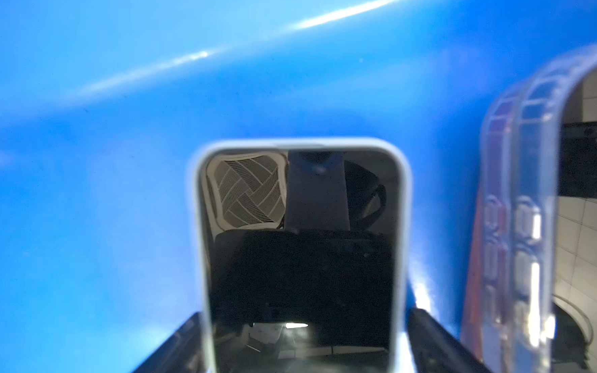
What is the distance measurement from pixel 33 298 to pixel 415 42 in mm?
174

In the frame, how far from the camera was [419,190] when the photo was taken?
0.270 ft

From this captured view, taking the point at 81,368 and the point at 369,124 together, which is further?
the point at 81,368

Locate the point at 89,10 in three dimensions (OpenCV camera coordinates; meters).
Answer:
(-0.068, -0.054, 0.075)

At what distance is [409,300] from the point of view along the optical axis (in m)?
0.09

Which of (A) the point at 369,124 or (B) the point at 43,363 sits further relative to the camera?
(B) the point at 43,363

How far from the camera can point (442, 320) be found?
0.300 ft

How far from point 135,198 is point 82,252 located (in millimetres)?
32

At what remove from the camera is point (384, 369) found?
9.0 centimetres

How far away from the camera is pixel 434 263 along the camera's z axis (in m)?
0.09

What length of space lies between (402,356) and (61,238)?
143mm

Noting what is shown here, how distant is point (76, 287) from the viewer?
0.308 feet

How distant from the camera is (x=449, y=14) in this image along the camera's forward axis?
7.2 cm

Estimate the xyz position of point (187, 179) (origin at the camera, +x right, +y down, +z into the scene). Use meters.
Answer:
(-0.041, -0.002, 0.085)

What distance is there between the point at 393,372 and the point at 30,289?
6.02 inches

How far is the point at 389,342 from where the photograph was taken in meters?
0.09

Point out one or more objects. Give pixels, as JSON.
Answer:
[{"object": "phone", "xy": [300, 268]}]
